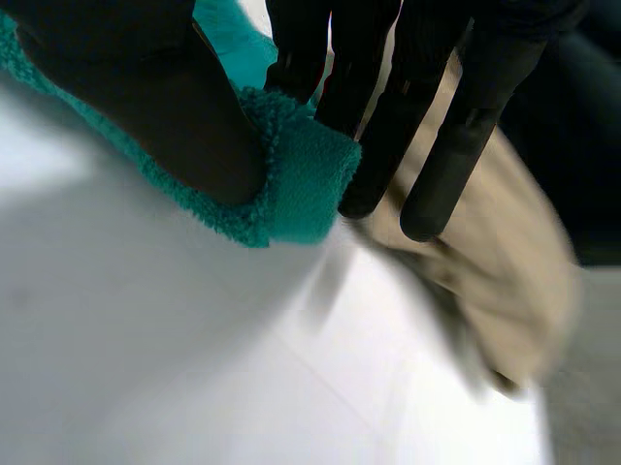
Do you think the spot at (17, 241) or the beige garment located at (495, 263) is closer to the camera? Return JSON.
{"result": "spot at (17, 241)"}
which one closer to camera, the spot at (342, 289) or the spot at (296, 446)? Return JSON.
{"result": "spot at (296, 446)"}
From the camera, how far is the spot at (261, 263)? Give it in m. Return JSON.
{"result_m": 0.167}
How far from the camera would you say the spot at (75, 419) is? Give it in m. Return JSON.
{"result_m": 0.098}
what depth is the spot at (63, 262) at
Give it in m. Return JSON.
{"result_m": 0.115}
